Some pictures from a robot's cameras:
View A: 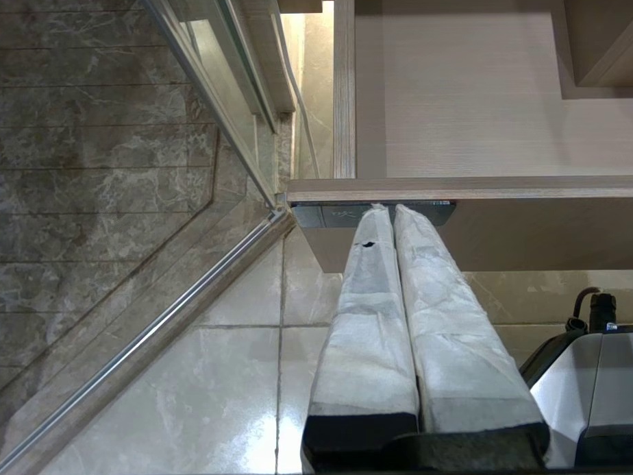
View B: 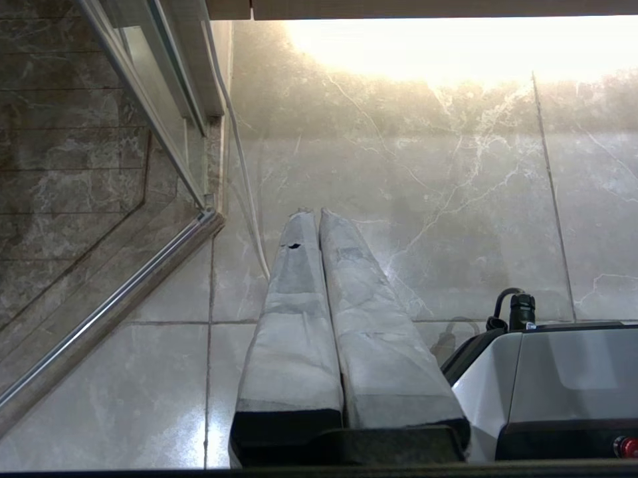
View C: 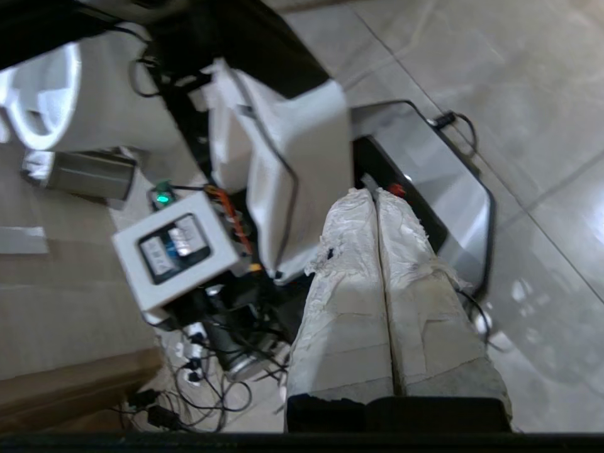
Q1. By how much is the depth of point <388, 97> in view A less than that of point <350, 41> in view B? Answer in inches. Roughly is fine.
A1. 13 inches

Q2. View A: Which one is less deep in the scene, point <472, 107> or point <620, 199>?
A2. point <620, 199>

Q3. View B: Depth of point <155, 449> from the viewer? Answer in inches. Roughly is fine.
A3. about 25 inches

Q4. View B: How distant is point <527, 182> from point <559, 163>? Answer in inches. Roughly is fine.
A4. about 3 inches

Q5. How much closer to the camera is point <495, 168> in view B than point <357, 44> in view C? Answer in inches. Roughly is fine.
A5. 8 inches

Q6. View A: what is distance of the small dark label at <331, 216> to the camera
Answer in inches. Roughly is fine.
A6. about 11 inches

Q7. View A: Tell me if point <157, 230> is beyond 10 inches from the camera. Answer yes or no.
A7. yes

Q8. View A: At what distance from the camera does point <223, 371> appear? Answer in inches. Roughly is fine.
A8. about 27 inches

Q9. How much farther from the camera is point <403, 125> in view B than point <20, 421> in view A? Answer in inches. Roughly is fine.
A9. 5 inches

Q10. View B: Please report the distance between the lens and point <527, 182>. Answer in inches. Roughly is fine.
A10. about 31 inches

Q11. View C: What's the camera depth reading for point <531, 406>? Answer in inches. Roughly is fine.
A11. about 28 inches

